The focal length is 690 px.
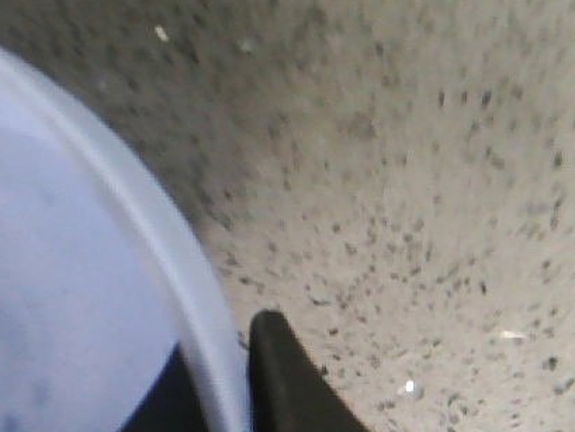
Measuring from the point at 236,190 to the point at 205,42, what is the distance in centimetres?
3.6

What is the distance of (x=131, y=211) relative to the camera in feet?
0.459

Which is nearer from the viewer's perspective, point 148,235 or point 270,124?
point 148,235

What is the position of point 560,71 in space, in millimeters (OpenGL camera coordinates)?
(60, 32, -157)

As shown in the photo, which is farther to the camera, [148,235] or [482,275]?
[482,275]

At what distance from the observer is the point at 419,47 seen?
0.519 ft

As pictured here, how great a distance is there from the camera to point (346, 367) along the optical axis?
0.166 m

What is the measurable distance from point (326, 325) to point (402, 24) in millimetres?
72

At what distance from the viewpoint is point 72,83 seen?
0.528ft

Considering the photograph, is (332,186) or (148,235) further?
(332,186)

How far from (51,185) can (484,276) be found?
0.099 metres

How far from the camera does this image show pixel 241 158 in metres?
0.162

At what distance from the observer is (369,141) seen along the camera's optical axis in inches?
6.33

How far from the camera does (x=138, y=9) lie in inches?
6.25

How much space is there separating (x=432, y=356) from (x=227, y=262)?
0.052 meters

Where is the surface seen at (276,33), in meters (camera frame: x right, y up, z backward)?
(-0.003, 0.043, -0.159)

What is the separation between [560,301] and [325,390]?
0.091 metres

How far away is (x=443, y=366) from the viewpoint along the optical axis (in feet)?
0.542

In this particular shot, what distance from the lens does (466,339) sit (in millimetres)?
164

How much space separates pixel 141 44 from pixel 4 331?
73mm

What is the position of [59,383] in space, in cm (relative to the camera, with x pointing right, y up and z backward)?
(-5.1, -3.7, -15.4)
